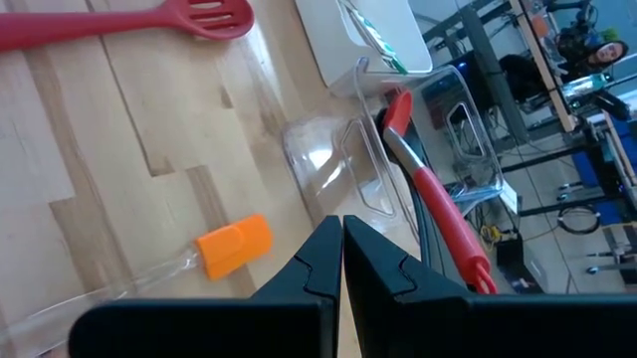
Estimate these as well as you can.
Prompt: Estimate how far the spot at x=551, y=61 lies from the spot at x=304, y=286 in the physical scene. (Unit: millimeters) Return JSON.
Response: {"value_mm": 3026}

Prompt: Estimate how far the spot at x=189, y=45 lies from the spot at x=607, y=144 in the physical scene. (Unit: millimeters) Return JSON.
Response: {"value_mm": 3185}

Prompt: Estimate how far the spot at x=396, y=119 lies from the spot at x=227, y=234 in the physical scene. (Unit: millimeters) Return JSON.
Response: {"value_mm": 251}

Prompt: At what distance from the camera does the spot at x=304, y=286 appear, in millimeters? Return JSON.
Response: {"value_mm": 62}

